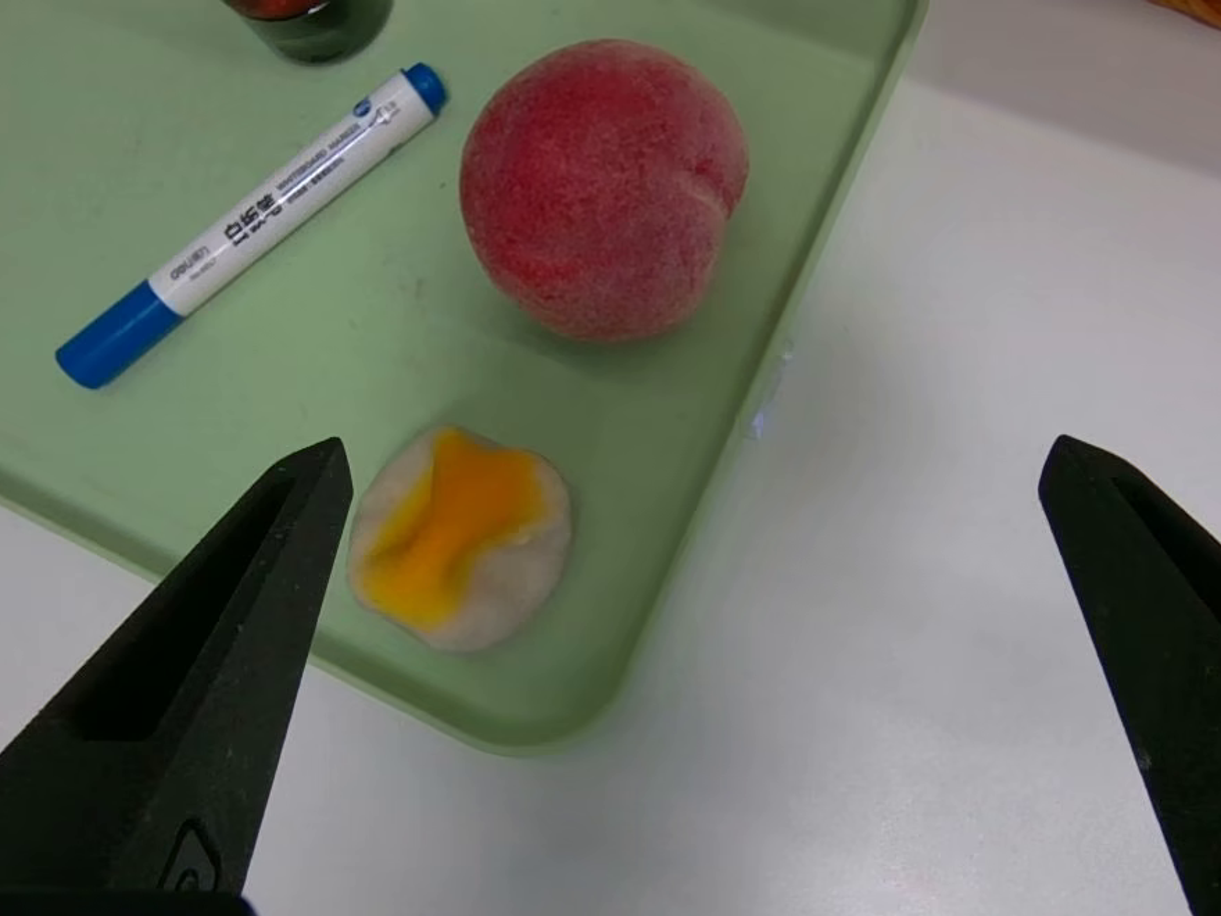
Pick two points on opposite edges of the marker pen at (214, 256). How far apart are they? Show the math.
True size ≈ 14.5 cm
Edges: (68, 375), (437, 77)
Size in the image = sqrt((437 - 68)^2 + (375 - 77)^2) = 474 px
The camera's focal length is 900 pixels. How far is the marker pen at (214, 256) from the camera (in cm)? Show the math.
Distance from the camera = focal length * true size / size in the image = 900 * 14.5 / 474 = 27.5 cm
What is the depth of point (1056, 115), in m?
0.256
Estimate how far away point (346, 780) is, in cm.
26.8
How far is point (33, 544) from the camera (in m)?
0.289
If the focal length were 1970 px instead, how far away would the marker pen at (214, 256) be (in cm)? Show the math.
Distance from the camera = focal length * true size / size in the image = 1970 * 14.5 / 474 = 60.3 cm
